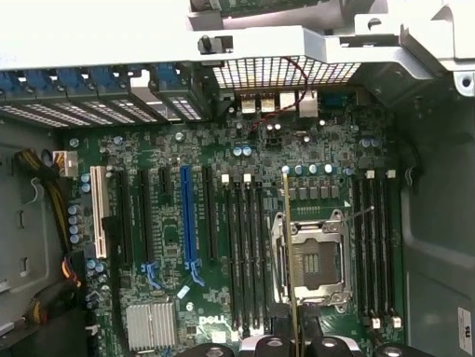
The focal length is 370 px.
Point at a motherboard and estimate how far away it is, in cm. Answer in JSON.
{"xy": [189, 262], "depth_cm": 34.5}
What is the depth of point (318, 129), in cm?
35.8
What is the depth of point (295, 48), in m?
0.206
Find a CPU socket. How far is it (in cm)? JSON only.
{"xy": [321, 278], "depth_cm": 35.9}
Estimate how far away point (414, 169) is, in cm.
33.2
